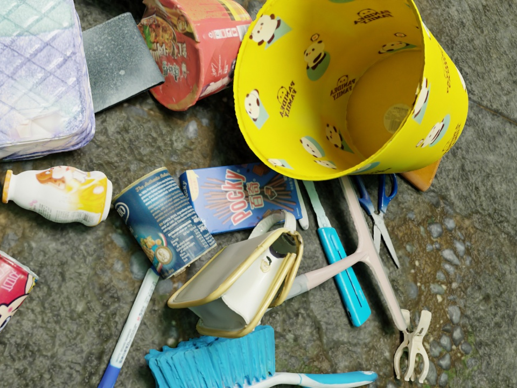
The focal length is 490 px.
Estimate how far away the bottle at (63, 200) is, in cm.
53.8
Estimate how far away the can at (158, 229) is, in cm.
57.1
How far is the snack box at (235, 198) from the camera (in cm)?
65.3
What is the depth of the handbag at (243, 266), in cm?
55.9
